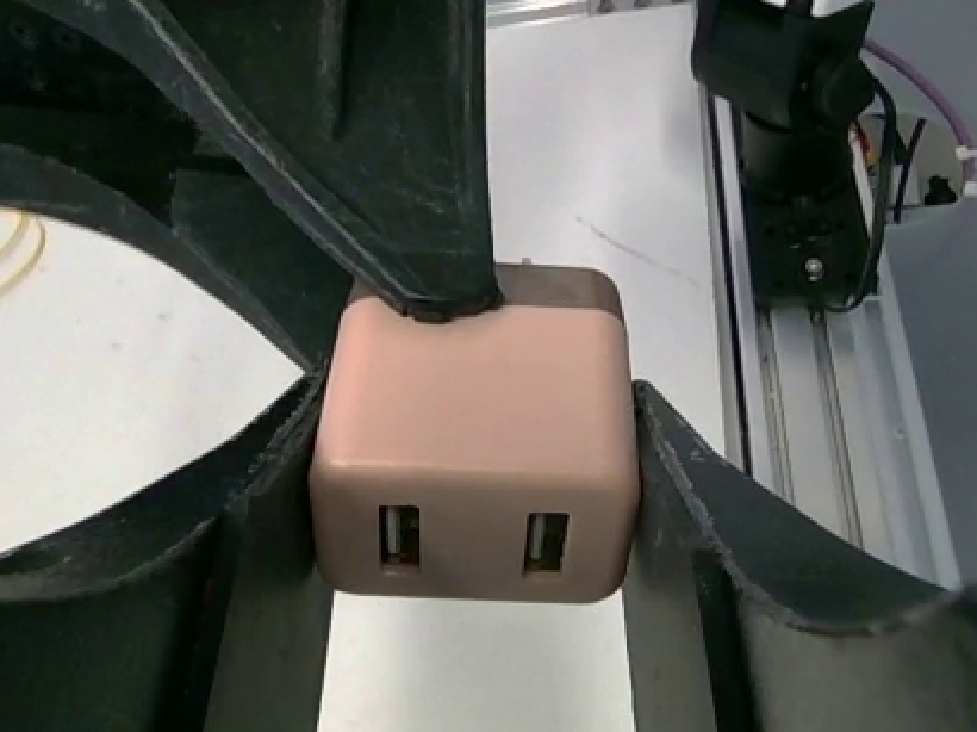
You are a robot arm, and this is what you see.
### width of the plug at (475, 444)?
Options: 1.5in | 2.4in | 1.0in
1.5in

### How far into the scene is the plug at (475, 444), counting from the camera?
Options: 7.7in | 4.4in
4.4in

